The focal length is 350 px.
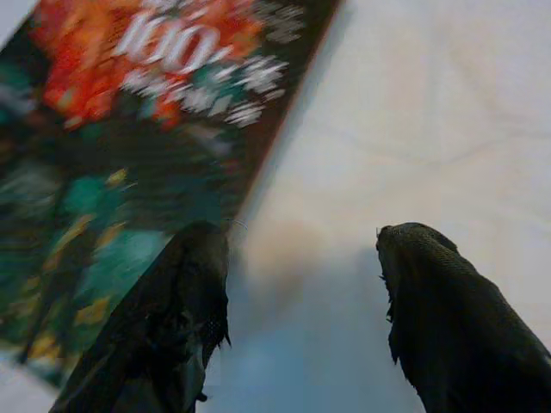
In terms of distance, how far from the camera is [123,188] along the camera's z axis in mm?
139

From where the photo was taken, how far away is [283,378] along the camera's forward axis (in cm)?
11.7

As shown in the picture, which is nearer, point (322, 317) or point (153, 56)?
point (322, 317)

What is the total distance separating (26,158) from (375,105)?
15.1cm

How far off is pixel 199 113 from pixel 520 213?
13.2 cm

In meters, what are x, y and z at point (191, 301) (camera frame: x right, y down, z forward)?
(-0.017, 0.020, 0.071)

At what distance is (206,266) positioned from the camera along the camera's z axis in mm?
80

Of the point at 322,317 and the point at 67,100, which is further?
the point at 67,100

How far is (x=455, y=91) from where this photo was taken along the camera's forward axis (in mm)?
151

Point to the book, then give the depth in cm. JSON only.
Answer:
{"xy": [112, 130], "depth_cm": 14.7}

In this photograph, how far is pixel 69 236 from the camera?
0.14 metres

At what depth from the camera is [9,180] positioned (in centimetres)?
14.4

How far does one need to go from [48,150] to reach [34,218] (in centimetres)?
3.0

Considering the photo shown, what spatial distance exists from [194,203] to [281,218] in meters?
0.03

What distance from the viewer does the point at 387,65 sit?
157 mm

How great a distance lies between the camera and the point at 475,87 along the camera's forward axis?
0.15 meters

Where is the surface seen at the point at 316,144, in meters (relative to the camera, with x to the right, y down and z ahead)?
(0.017, -0.024, 0.147)
